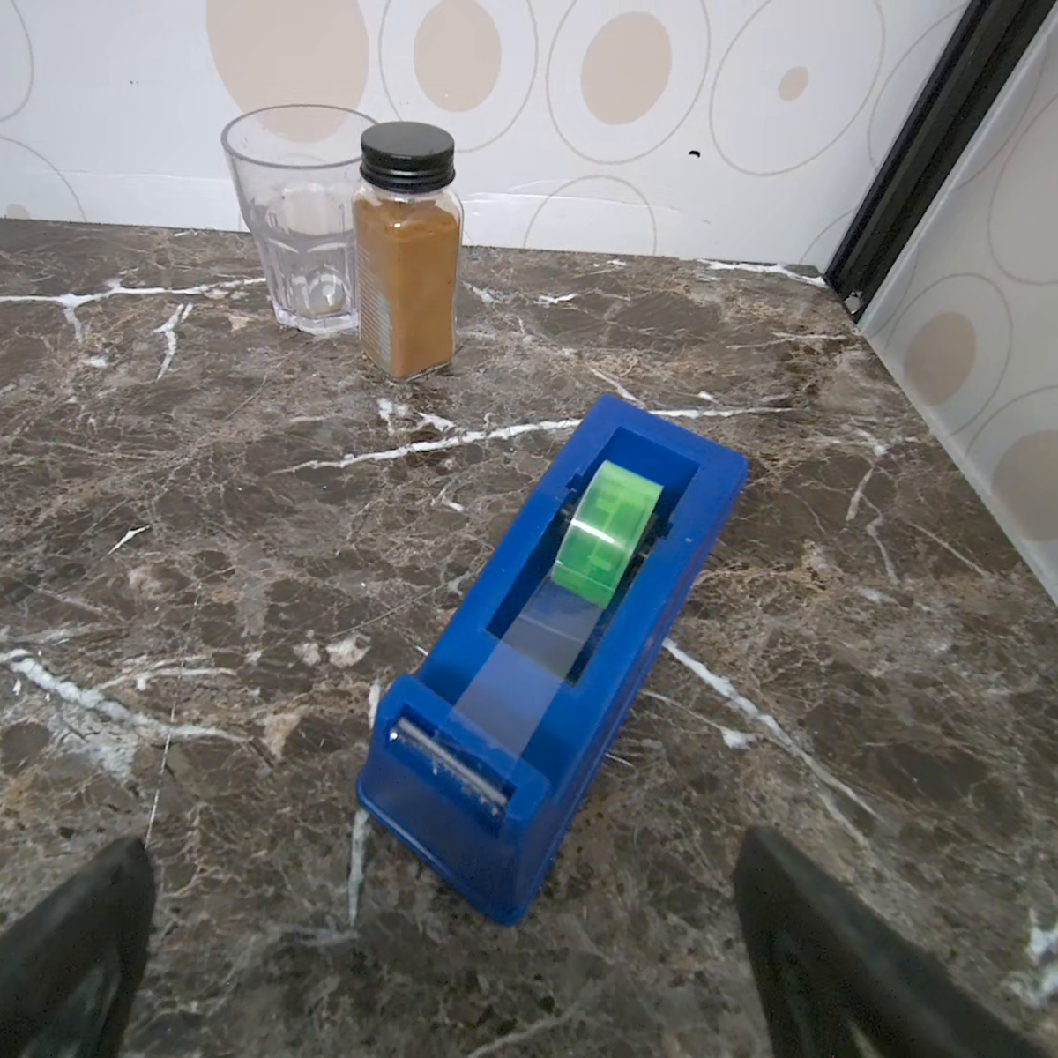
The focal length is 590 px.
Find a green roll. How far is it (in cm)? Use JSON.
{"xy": [608, 533], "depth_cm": 17.3}
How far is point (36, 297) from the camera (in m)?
0.363
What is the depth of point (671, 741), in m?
0.211
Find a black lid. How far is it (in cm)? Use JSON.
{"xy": [409, 158], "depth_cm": 25.2}
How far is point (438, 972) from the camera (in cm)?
16.7
